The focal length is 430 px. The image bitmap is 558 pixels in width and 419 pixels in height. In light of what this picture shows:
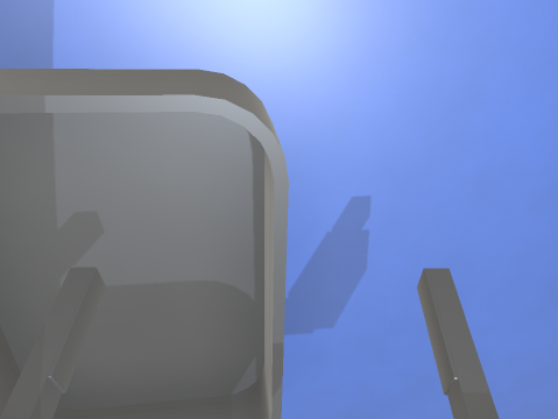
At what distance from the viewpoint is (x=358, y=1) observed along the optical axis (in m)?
0.167

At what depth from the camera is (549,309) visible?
261 mm

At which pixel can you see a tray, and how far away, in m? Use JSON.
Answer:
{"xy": [143, 239], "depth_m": 0.199}

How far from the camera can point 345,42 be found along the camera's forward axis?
0.173 meters

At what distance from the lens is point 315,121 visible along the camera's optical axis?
18.6cm

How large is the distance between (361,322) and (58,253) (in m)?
0.164

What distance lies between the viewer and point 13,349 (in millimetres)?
220

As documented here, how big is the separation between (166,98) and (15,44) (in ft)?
0.231

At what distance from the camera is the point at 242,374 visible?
0.250 meters

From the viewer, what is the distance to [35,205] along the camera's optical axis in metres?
0.185

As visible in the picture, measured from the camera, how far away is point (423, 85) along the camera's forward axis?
185mm

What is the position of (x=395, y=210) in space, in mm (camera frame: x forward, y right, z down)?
(212, 59, 0)

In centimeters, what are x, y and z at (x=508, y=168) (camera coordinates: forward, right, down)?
(20.9, 11.4, -2.0)

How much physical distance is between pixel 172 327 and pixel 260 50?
0.146 meters
